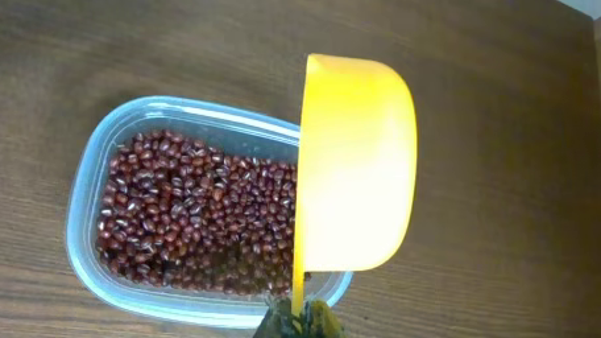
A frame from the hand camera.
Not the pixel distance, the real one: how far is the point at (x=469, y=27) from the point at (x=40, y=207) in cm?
43.9 cm or so.
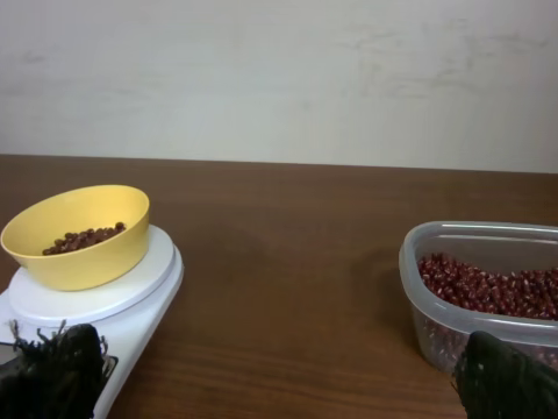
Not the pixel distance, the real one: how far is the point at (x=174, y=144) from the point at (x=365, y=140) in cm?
32.4 cm or so.
